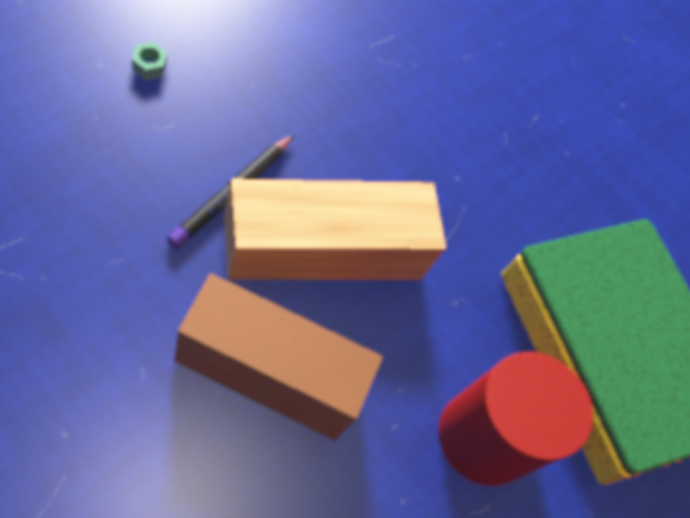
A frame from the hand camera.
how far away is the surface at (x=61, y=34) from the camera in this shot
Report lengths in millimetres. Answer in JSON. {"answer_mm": 390}
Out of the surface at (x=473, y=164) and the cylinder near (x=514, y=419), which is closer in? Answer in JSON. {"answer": "cylinder near (x=514, y=419)"}
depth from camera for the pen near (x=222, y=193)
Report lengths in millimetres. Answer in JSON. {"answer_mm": 360}
